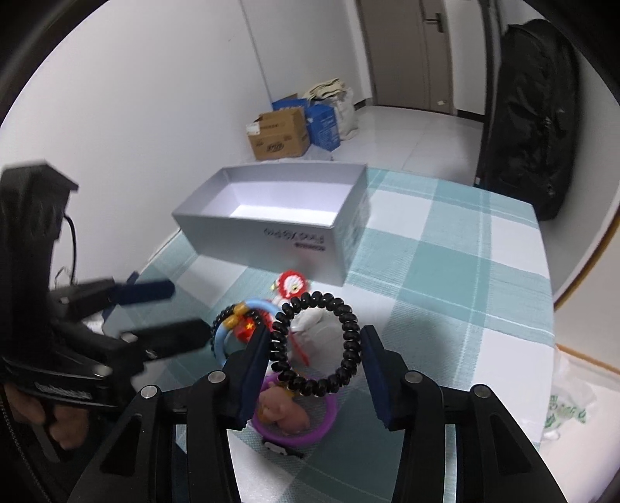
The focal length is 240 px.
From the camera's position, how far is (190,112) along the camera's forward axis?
784mm

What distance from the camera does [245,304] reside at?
0.558ft

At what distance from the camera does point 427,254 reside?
0.20 m

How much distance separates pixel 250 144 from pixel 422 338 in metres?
1.21

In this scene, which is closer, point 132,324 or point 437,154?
point 132,324

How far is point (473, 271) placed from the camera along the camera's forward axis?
174 millimetres

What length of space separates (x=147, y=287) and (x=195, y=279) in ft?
0.25

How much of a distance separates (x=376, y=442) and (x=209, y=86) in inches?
50.47

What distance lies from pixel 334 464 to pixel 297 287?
0.13 m

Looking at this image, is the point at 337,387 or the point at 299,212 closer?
the point at 337,387

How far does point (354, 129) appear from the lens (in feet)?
4.88

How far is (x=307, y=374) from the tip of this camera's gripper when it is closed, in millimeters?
42

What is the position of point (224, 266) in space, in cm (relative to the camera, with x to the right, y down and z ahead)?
(-9.5, -0.3, 23.8)

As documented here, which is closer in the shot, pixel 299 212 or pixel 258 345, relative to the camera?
pixel 258 345

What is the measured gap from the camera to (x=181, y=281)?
23.6 cm

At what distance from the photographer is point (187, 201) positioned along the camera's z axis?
23.0 cm

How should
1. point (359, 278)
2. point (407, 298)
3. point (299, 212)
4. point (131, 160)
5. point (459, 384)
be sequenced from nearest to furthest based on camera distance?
1. point (459, 384)
2. point (407, 298)
3. point (359, 278)
4. point (299, 212)
5. point (131, 160)

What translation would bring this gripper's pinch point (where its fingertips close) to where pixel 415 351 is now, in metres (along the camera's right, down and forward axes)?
(0.067, 0.020, 0.016)

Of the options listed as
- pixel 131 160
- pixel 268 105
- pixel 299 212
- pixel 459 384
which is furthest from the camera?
pixel 268 105

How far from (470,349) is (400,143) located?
4.953 ft

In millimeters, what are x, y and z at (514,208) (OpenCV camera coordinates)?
(243, -74, 211)

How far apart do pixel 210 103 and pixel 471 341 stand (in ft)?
4.07

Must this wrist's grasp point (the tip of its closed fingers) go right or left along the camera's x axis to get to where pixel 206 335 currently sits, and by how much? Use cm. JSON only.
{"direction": "left", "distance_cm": 6.3}

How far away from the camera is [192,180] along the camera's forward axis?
94.6cm

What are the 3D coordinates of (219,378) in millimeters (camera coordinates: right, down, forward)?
(-34, 39, 73)

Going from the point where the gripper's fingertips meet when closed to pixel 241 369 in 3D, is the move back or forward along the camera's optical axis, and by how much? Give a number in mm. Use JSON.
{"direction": "back", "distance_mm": 48}

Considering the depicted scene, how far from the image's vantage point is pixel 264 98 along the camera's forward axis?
108.4 cm
